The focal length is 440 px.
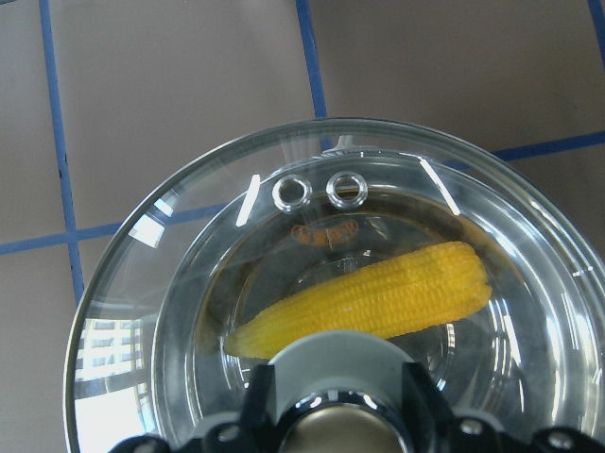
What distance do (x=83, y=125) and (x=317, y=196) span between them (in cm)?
27.4

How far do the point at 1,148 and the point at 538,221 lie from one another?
0.46 metres

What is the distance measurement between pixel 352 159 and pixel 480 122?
188 mm

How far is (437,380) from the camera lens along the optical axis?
0.30 meters

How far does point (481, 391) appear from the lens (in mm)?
275

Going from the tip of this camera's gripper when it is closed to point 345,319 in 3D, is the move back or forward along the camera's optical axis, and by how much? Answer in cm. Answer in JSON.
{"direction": "forward", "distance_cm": 11.3}

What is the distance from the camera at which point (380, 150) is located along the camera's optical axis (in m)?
0.23

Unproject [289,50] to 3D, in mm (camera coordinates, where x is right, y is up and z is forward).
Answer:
(-16, 154, 387)

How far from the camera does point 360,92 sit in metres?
0.38

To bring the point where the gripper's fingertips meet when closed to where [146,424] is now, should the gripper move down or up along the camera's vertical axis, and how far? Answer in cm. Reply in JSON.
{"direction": "down", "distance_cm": 4.7}

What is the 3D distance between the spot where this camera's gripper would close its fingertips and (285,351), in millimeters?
23

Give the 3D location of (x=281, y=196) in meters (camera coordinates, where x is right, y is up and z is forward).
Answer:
(-0.015, 0.015, 0.247)

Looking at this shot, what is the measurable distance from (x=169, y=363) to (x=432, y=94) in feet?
0.96

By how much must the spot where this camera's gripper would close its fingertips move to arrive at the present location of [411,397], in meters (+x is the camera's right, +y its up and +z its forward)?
(0.022, 0.004, -0.020)

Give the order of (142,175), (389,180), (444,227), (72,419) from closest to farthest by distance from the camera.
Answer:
(72,419) < (389,180) < (444,227) < (142,175)

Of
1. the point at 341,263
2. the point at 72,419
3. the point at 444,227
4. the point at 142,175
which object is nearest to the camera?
the point at 72,419

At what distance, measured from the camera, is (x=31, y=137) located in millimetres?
412

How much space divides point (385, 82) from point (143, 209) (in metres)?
0.25

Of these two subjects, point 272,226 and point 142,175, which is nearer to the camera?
point 272,226

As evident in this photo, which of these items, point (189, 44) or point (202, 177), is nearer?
point (202, 177)

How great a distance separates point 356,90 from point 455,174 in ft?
0.60

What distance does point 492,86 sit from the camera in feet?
1.20

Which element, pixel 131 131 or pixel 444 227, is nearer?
pixel 444 227

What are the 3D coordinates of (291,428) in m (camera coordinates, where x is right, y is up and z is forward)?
(-0.005, -0.064, 0.136)

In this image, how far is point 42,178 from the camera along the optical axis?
40.9cm

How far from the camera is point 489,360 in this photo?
0.893 feet

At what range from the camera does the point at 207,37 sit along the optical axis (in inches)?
15.62
